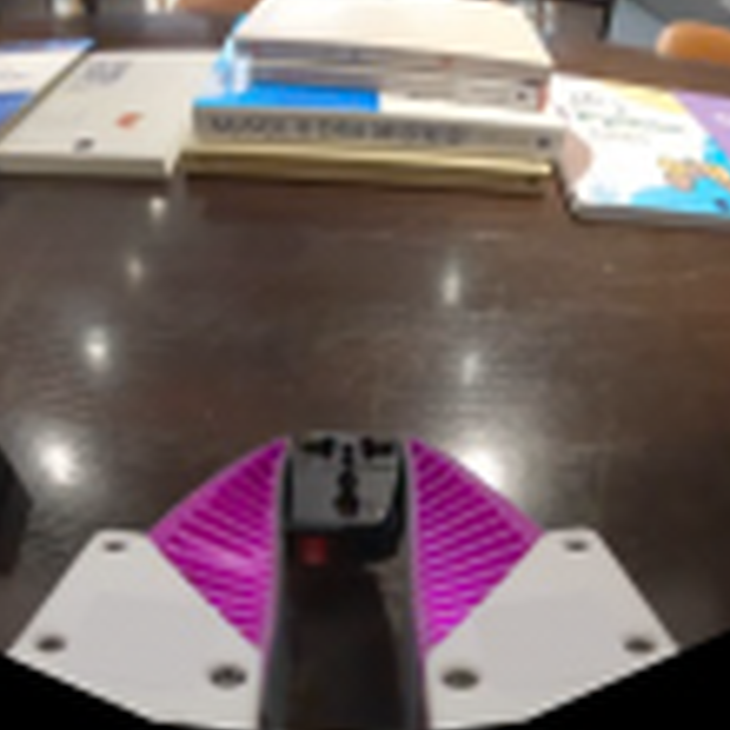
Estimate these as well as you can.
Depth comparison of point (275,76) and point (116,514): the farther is point (275,76).
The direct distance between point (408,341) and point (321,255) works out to 0.08m.
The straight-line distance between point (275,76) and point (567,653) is 0.41m.
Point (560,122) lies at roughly 0.38m from the camera.
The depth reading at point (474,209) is 0.39m.
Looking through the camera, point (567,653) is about 0.08m away.
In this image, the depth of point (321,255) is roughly 0.35m.
